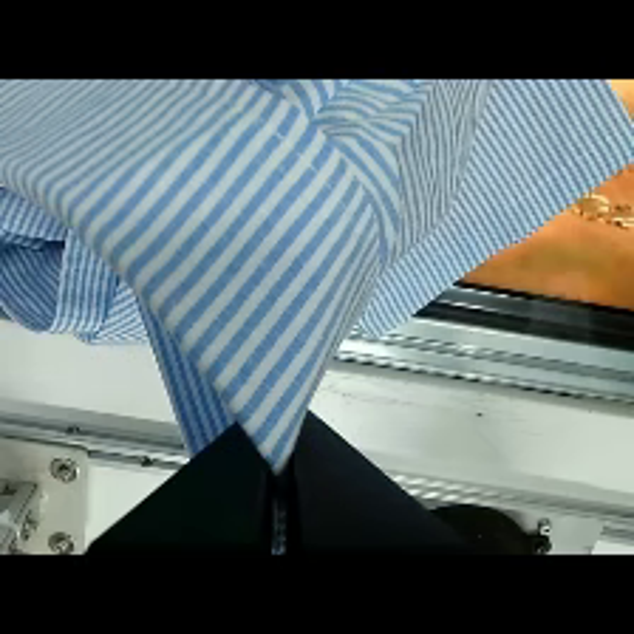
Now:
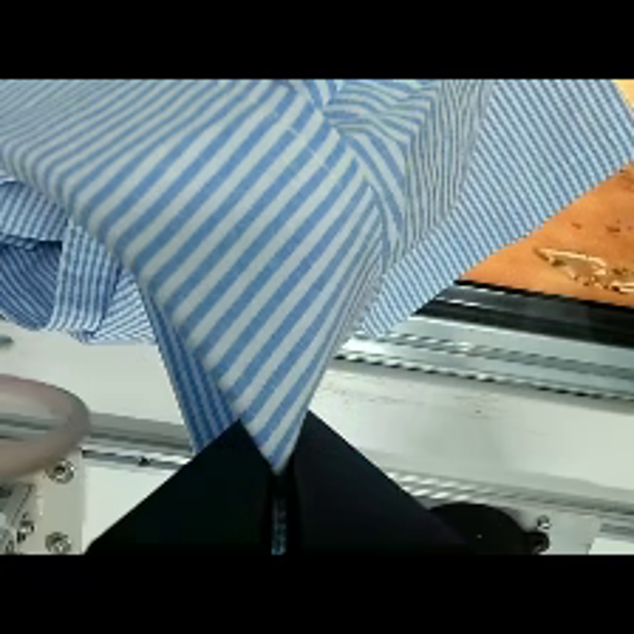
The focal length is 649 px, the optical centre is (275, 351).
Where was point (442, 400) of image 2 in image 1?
[446, 402]
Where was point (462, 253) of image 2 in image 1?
[462, 255]
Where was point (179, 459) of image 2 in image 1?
[181, 459]
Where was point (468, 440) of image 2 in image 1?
[471, 442]
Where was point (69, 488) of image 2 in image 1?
[72, 488]
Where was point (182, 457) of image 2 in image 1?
[184, 457]
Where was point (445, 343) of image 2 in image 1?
[449, 346]
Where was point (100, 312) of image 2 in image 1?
[101, 314]
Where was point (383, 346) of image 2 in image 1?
[385, 348]
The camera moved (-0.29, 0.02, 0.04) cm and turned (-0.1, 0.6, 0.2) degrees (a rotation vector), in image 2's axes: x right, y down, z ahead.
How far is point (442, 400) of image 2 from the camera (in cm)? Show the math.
Match in image 1: (446, 402)
Lens distortion: small
With the camera's turn undone = (446, 402) rotated by (0.1, -0.6, -0.2) degrees = (439, 400)
Shift in x = 439 - 442 = -3 px, too small to triangulate
Depth by eye ≈ 43.6 cm
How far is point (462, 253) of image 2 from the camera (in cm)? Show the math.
Match in image 1: (462, 255)
Lens distortion: small
With the camera's turn undone = (462, 255) rotated by (0.1, -0.6, -0.2) degrees = (454, 253)
Shift in x = 454 - 462 = -8 px, too small to triangulate
Depth by eye ≈ 37.5 cm
